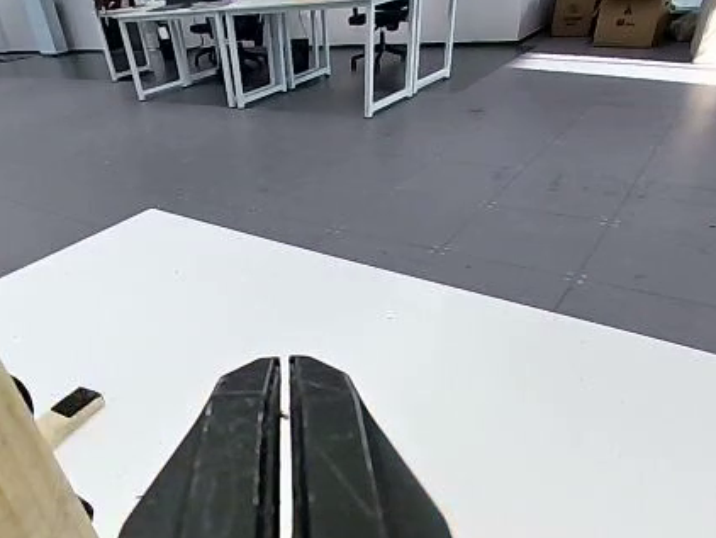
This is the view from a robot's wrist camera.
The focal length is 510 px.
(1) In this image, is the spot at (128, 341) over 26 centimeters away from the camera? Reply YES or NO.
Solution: YES
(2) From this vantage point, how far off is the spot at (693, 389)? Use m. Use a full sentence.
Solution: The distance from the camera to the spot at (693, 389) is 0.36 meters.
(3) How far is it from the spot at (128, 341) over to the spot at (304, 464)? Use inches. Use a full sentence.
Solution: A straight line from the spot at (128, 341) to the spot at (304, 464) would be 17 inches long.
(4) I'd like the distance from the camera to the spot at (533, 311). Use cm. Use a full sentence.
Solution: Along the camera's viewing axis, the spot at (533, 311) is 44 centimeters out.
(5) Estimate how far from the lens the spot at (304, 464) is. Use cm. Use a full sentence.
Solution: The camera is separated from the spot at (304, 464) by 6 centimeters.
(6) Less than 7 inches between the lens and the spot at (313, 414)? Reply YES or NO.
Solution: YES
